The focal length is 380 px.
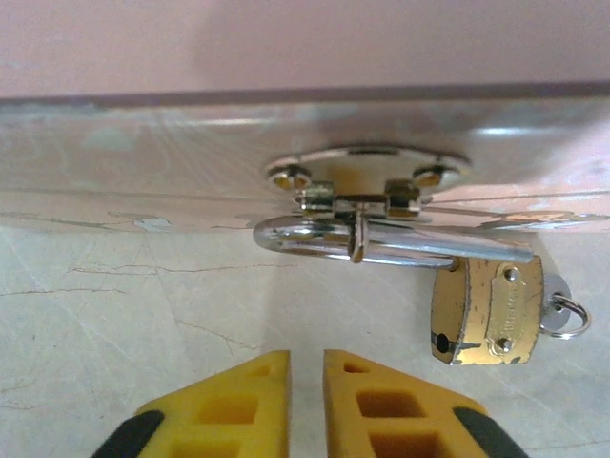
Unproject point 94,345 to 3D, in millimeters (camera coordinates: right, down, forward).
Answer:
(-66, 37, 120)

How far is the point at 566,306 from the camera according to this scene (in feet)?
0.344

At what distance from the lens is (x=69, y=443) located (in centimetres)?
11.6

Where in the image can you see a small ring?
[562,310]

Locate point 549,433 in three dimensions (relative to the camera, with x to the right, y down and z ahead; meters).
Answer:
(0.069, 0.057, 0.103)

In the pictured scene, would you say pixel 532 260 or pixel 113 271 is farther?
pixel 113 271

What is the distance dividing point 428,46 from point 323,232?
0.054 meters

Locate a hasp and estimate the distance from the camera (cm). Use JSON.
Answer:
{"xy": [368, 185], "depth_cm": 6.3}

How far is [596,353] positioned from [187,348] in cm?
12.0

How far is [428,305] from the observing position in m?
0.111

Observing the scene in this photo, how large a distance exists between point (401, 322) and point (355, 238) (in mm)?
42

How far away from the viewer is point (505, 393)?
10.6 centimetres

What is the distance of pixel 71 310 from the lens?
0.400ft

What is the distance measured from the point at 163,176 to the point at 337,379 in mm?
51

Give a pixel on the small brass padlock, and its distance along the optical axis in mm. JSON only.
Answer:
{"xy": [485, 310], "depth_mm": 94}

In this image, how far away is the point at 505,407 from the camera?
0.105 metres

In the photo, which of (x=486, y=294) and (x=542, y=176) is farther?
(x=486, y=294)

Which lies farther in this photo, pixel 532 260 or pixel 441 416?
pixel 532 260

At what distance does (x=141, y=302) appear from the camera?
0.394 ft

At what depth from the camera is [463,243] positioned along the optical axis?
0.294 ft
